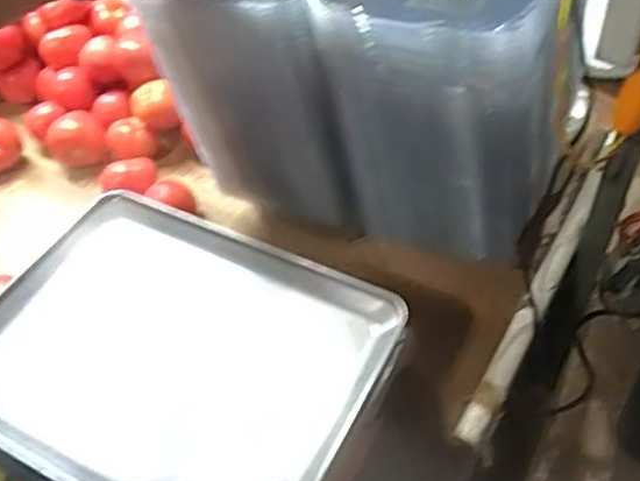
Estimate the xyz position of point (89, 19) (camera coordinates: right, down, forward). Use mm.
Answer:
(-320, -309, 938)

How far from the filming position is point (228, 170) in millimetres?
762

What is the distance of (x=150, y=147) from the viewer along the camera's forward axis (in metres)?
0.884

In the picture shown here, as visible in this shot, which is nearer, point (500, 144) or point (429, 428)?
point (500, 144)

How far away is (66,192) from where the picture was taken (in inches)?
35.19

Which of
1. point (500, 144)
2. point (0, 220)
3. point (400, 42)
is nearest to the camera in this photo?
point (400, 42)

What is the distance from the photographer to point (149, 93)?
0.866 m

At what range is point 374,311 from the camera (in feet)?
1.879

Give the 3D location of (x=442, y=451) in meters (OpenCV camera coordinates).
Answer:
(0.112, 0.190, 0.614)

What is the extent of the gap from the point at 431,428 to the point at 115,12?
72.8 centimetres

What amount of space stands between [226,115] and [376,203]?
0.179 meters

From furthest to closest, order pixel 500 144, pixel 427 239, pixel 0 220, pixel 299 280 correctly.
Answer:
pixel 0 220
pixel 427 239
pixel 299 280
pixel 500 144

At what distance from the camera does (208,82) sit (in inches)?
25.31

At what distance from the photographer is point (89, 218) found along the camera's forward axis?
68.2 centimetres

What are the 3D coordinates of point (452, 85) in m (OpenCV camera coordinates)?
(0.101, -0.119, 0.497)

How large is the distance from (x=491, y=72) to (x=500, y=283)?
1.007 ft

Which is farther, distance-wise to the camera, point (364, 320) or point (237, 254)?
point (237, 254)

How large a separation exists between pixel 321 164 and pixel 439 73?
0.749 ft

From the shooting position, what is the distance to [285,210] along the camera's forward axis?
77.4 cm

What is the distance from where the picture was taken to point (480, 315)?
0.711 m

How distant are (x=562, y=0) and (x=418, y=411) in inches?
14.82

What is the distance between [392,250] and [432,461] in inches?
9.55

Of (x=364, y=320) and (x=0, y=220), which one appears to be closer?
(x=364, y=320)
